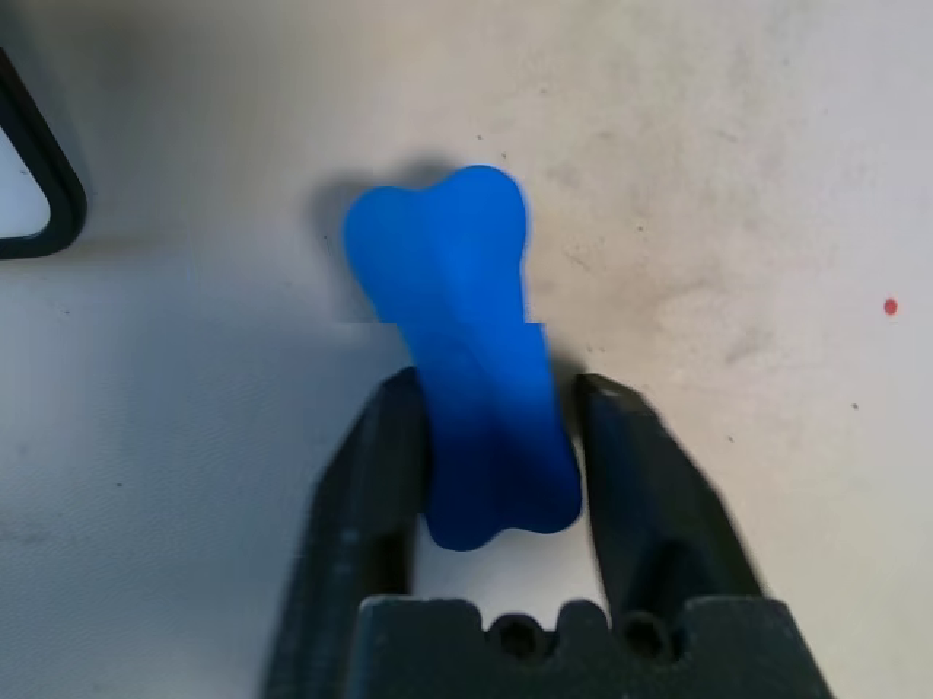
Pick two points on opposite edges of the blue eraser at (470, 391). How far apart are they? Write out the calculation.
Actual size ≈ 6.7 cm
Edges: (427, 189), (500, 531)
Size in pixels = sqrt((500 - 427)^2 + (531 - 189)^2) = 350 px
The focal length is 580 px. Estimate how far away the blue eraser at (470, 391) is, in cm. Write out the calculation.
Distance from the camera = focal length * actual size / size in pixels = 580 * 6.7 / 350 = 11.1 cm
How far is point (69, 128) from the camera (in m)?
0.127
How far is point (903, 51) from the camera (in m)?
0.127
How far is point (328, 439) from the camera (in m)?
0.140
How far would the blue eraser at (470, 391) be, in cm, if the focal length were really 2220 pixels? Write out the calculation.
Distance from the camera = focal length * actual size / size in pixels = 2220 * 6.7 / 350 = 42.5 cm
